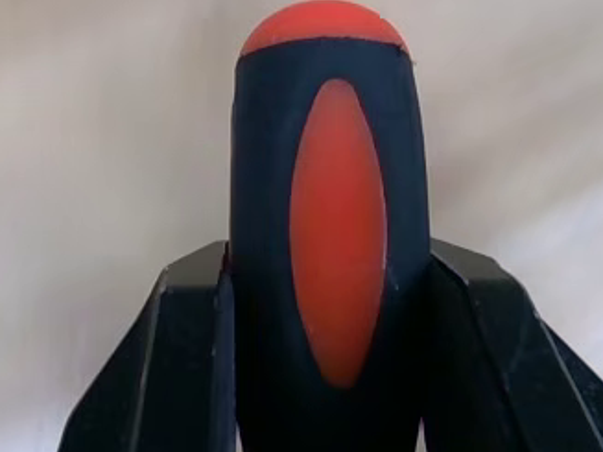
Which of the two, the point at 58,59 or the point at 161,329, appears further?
the point at 58,59

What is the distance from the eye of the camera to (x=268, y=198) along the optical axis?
0.274 ft

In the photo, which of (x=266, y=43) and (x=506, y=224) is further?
(x=506, y=224)

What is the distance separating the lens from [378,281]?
3.22 inches

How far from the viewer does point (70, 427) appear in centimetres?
6.6

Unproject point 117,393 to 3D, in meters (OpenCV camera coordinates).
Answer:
(-0.017, 0.016, 0.068)

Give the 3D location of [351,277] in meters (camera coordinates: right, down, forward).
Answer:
(0.005, 0.006, 0.081)

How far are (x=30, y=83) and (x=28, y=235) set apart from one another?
0.031 meters

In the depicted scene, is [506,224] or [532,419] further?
[506,224]

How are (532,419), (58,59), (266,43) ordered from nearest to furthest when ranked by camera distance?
(532,419) → (266,43) → (58,59)

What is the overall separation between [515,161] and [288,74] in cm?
7.8

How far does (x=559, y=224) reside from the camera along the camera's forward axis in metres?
0.148

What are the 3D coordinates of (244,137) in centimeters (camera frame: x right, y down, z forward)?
(-0.7, -1.1, 8.8)

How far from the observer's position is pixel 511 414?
0.214 feet

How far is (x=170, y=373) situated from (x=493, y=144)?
101mm

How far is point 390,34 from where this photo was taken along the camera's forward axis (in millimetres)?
89

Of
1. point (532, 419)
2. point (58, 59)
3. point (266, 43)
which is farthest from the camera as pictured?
point (58, 59)

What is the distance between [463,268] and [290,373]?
23mm

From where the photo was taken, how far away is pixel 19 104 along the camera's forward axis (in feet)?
0.456

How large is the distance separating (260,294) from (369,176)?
1.8 centimetres

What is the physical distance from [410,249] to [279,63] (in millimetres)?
27

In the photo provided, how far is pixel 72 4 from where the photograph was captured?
145mm

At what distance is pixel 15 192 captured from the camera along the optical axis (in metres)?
0.135
